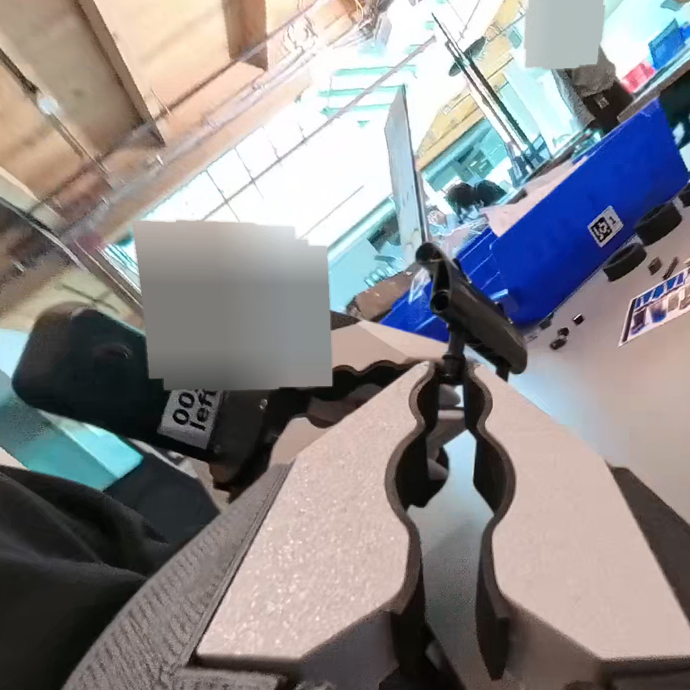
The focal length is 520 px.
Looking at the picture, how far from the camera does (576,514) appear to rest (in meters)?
0.074

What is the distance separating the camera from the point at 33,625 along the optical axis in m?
0.247

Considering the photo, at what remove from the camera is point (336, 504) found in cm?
8.4

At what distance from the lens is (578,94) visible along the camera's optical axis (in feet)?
8.174

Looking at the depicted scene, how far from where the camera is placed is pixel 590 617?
5.8 cm

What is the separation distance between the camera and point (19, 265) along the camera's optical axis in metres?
5.080

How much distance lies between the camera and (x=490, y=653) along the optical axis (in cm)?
6.7

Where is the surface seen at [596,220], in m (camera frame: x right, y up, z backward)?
(0.295, 0.140, -0.570)

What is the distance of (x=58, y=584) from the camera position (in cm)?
27.3

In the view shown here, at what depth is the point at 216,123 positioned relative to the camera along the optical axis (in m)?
5.238
